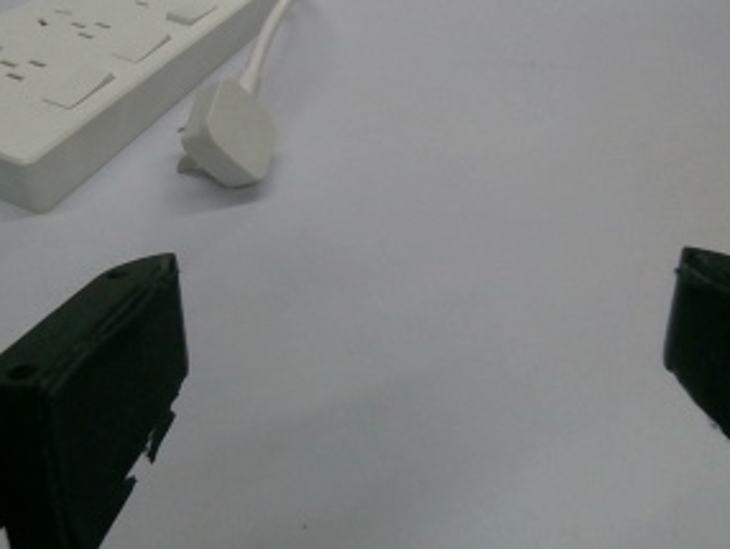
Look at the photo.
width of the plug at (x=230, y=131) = 1.4 inches
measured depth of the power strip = 8.6 inches
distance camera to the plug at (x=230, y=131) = 8.8 inches
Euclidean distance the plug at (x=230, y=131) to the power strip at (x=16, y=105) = 3.4 inches
